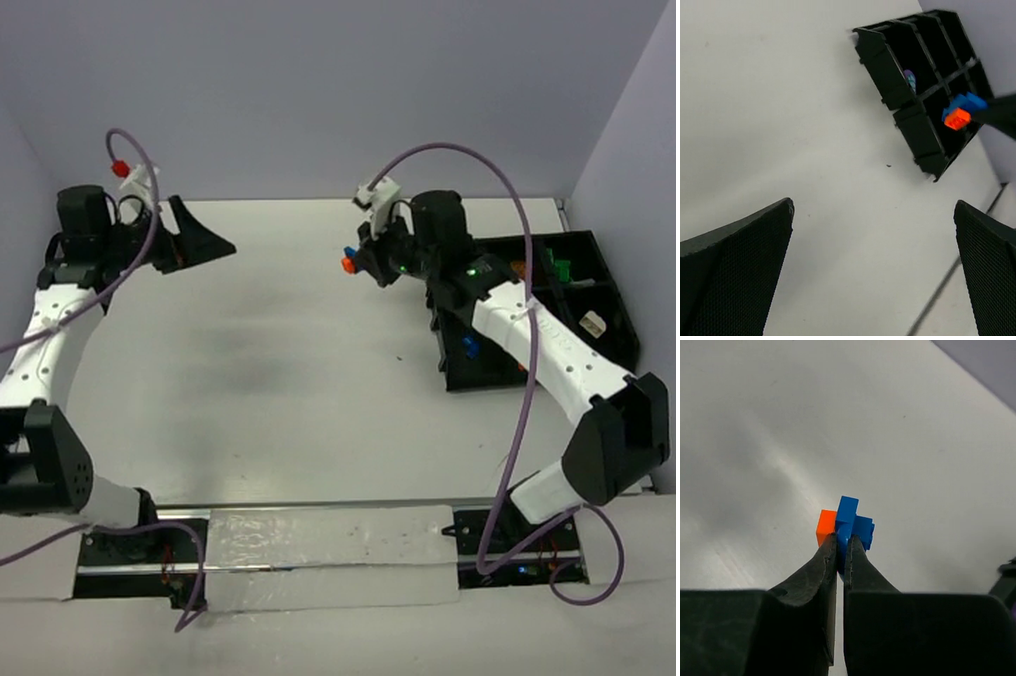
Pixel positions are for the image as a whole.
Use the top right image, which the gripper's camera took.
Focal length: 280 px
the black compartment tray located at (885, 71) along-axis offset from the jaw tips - 0.412 m
